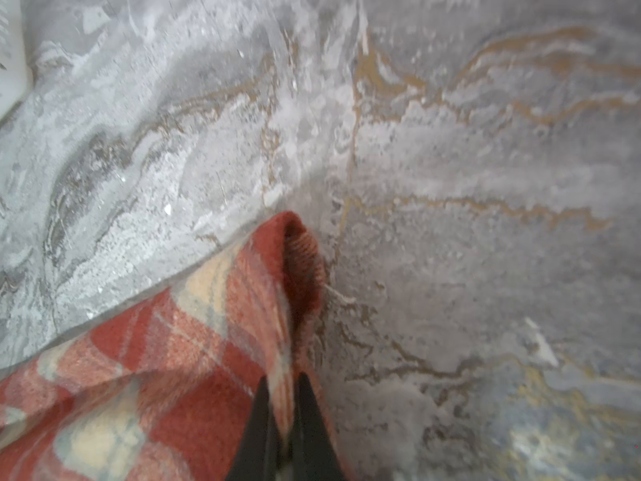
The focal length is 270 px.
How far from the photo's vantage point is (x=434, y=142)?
0.103 meters

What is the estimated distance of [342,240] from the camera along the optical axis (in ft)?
0.369

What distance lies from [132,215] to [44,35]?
0.206 meters

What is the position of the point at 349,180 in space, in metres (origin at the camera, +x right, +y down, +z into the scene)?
(0.011, -0.023, 0.113)

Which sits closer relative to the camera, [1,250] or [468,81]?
[468,81]

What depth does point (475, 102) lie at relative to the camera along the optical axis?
100mm

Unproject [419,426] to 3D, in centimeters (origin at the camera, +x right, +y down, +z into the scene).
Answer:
(3.4, 6.1, 10.0)

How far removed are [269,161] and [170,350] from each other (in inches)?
4.04

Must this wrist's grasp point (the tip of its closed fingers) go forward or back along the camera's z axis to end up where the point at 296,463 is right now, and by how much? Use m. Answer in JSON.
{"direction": "back", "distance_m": 0.033}

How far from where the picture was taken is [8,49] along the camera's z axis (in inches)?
7.53

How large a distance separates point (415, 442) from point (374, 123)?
11.1 centimetres

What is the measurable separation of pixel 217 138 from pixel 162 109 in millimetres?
49

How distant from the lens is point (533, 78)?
0.312ft

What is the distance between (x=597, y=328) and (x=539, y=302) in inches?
0.54

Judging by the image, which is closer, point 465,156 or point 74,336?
point 465,156

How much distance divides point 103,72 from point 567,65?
25.3 cm

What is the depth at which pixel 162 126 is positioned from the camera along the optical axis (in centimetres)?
15.2

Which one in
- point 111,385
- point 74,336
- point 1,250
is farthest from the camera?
point 1,250

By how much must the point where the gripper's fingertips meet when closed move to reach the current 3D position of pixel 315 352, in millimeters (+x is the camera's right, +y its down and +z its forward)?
(8, -6, 18)

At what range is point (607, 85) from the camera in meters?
0.089

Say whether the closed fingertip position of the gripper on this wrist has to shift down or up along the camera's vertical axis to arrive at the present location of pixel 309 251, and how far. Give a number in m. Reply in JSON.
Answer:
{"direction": "up", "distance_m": 0.045}

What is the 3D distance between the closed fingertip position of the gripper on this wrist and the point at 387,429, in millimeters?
39

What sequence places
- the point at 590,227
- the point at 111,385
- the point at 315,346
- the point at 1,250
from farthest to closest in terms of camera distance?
the point at 1,250 → the point at 111,385 → the point at 315,346 → the point at 590,227

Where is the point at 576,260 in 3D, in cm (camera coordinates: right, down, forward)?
(7.5, 0.5, 9.0)

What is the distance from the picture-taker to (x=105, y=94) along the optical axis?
173 millimetres

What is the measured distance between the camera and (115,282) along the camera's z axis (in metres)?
0.160

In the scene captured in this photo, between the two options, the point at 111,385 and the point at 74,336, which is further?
the point at 74,336
